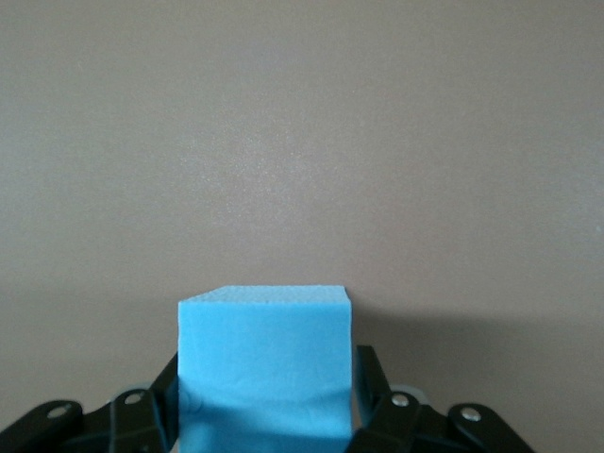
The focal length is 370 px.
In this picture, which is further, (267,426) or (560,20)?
(560,20)

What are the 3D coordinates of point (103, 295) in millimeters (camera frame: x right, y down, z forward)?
(-106, 36, 191)

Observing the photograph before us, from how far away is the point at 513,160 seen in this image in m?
0.180

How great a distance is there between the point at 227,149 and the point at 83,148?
3.18 inches

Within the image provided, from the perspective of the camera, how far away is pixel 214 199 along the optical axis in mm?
190

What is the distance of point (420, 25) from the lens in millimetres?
188

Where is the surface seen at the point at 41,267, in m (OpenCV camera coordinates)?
(-0.142, 0.021, 0.195)

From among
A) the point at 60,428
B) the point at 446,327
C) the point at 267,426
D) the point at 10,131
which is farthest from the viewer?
the point at 10,131

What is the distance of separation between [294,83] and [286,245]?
0.085m

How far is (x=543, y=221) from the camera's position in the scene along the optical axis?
0.177 meters

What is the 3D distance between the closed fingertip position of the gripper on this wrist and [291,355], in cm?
4.6

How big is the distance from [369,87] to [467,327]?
13.0 centimetres

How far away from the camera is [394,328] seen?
0.587 ft

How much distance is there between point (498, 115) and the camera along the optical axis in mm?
182

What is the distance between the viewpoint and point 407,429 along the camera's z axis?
98 millimetres

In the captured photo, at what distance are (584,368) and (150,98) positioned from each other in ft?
0.842

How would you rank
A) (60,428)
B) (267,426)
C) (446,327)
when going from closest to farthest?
1. (60,428)
2. (267,426)
3. (446,327)

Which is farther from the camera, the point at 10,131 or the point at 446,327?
the point at 10,131

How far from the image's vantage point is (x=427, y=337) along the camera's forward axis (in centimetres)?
17.7

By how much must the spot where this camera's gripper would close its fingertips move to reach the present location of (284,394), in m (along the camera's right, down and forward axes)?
(0.004, -0.005, -0.044)

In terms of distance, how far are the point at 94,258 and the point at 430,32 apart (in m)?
0.212

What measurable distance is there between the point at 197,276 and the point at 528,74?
0.647ft

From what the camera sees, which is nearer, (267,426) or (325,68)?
(267,426)

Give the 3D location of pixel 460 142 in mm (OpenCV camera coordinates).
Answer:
(78, -43, 183)

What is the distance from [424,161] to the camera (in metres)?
0.183

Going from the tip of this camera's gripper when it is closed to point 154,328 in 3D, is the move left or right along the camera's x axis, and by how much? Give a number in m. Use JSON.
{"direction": "left", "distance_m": 0.067}

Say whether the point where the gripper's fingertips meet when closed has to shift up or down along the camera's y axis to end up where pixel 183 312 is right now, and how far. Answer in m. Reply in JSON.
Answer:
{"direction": "up", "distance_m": 0.031}
